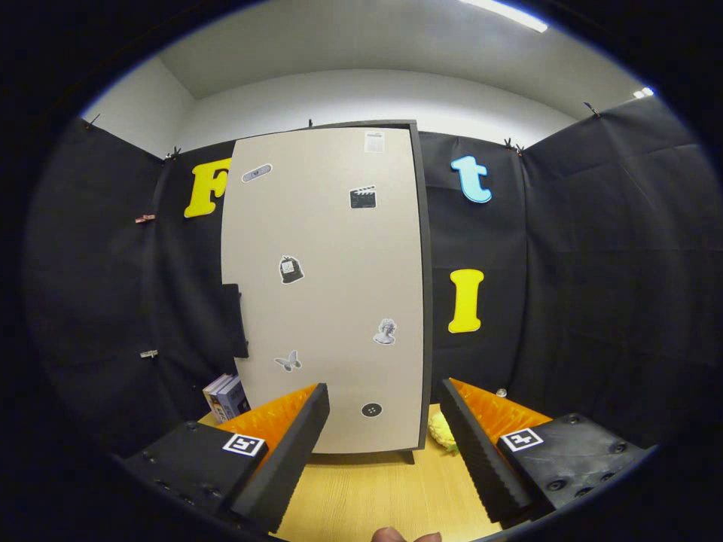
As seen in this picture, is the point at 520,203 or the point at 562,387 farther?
the point at 520,203

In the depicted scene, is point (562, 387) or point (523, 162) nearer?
point (562, 387)

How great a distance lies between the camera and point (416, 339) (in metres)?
0.374

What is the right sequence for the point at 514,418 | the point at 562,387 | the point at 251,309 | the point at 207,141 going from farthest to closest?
the point at 207,141 > the point at 562,387 > the point at 251,309 > the point at 514,418

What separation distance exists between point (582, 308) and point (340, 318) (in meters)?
0.996

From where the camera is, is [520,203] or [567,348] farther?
[520,203]

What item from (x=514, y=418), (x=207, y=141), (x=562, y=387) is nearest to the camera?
(x=514, y=418)

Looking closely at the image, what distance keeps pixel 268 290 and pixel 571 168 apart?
1250 mm

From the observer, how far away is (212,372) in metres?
0.852

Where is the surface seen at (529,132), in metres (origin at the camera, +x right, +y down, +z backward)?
(0.980, -0.985, -0.994)

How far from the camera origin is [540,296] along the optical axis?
0.931 metres

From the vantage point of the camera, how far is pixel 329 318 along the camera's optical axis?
36.2 cm

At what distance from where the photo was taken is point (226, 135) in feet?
2.996

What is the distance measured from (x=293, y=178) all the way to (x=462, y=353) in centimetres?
105.7

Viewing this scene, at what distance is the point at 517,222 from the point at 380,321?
1.030 m

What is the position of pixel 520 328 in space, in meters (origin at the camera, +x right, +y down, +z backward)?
(0.779, 0.323, -1.008)

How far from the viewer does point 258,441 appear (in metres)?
0.065

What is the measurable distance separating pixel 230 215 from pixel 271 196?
7.6cm

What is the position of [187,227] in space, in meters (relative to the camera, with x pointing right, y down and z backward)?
(-0.764, -0.223, -0.866)

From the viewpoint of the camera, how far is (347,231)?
365 millimetres

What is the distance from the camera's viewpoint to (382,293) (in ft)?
1.211

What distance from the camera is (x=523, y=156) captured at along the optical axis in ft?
3.157

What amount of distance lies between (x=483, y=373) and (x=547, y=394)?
37.4 centimetres
